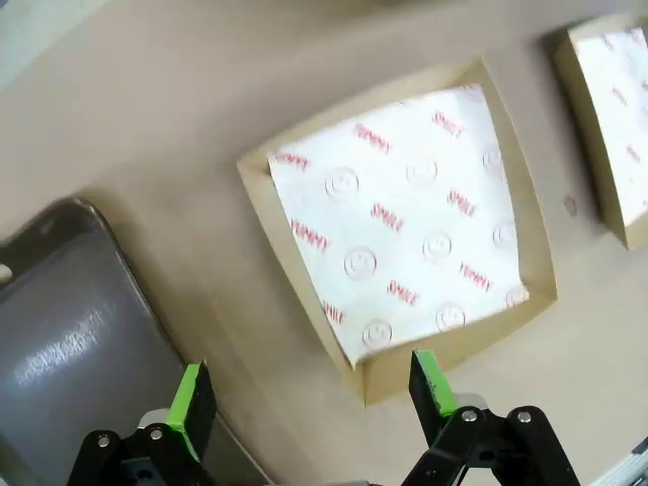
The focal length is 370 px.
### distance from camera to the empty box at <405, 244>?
Somewhere near 200 millimeters.

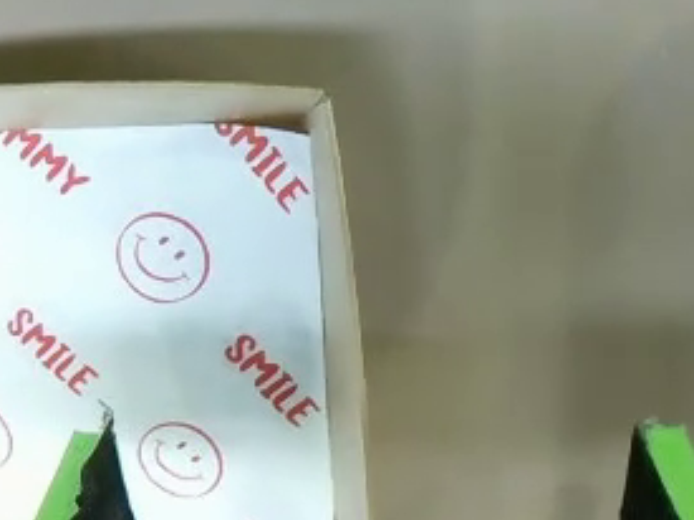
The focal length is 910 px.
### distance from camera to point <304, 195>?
Somewhere near 161 millimeters.

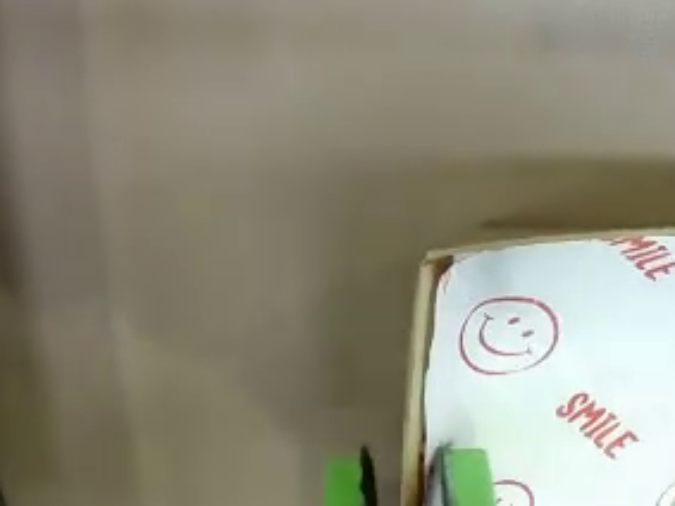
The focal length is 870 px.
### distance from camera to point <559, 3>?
Somewhere near 136 millimeters.

